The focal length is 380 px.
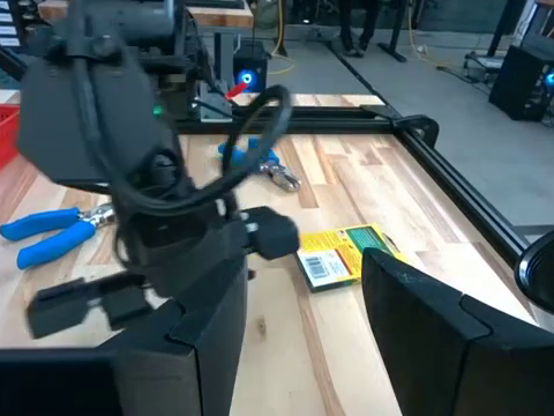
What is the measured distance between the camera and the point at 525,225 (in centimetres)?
202.2

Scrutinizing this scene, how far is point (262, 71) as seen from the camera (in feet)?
7.06

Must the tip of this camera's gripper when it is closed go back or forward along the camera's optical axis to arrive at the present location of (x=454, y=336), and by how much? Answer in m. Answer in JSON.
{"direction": "back", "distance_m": 0.044}

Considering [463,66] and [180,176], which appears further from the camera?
[463,66]

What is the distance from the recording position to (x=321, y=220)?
1.489ft

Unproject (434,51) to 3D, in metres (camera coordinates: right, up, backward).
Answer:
(1.827, 1.814, -4.325)

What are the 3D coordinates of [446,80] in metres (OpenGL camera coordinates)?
(1.648, 1.243, -3.639)

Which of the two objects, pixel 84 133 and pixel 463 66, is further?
pixel 463 66

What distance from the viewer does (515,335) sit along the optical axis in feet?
0.20

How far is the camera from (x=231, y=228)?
0.24m

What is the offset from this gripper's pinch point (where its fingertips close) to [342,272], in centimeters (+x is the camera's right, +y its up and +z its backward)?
(5.4, -4.6, -26.6)

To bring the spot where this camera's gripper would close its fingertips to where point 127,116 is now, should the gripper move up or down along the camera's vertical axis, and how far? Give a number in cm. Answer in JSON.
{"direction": "up", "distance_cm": 6.5}

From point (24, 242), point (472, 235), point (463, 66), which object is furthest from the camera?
point (463, 66)

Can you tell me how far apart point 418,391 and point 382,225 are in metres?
0.39

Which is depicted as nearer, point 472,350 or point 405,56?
point 472,350

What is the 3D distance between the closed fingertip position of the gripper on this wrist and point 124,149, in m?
0.13

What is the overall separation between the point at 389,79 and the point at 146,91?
12.308ft

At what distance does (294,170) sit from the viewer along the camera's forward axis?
0.54 m

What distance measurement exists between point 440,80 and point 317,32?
1.81 m

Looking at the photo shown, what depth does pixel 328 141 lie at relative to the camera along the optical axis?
0.63 metres

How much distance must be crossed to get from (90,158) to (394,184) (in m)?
0.43

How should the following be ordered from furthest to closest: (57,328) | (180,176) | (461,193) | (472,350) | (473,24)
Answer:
(473,24)
(461,193)
(57,328)
(180,176)
(472,350)

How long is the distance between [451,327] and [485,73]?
460.7 centimetres

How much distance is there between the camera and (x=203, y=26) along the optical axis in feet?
4.75

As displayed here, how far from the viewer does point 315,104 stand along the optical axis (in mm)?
729

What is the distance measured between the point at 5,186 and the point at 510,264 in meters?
0.60

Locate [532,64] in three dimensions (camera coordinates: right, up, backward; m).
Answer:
(2.061, 1.158, -2.994)
